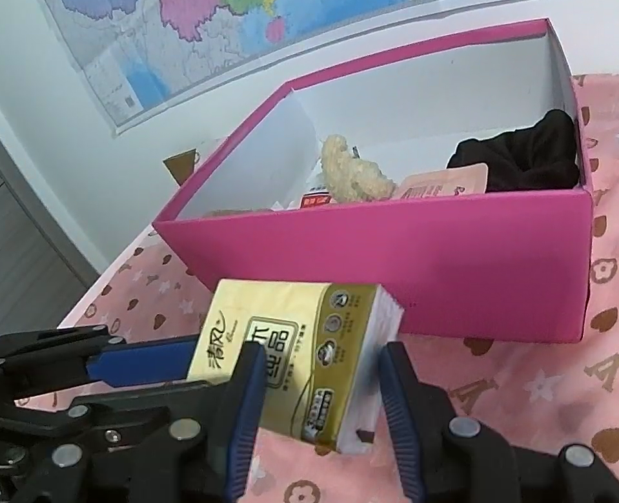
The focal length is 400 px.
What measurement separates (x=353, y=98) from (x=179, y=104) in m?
0.341

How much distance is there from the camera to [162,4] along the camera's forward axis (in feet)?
1.525

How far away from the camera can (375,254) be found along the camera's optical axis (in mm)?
199

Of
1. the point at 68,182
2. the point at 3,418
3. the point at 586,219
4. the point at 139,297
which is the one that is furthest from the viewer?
the point at 68,182

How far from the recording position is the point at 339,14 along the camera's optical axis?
37.5cm

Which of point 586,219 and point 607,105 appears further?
point 607,105

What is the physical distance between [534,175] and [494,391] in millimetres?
123

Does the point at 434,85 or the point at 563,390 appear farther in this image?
the point at 434,85

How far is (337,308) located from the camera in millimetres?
123

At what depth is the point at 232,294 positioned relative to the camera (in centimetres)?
15.1

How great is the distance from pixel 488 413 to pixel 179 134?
650 mm

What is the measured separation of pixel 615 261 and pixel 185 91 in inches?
23.72

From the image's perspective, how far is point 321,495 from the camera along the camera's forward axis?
0.600 feet

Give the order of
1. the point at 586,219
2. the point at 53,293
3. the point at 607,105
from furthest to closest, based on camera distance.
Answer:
the point at 53,293 → the point at 607,105 → the point at 586,219

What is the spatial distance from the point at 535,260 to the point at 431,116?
0.266 m

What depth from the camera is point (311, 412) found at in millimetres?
113

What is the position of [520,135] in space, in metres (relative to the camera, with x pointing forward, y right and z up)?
(0.220, 0.134, 0.074)

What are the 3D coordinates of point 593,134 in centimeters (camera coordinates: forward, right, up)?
(28.2, 25.7, 10.7)

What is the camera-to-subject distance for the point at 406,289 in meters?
0.210

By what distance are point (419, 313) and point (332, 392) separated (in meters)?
0.125

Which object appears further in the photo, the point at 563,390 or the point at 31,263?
the point at 31,263

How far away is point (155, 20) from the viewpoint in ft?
1.617

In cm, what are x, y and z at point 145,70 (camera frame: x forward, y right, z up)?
(58.4, -28.0, 30.7)
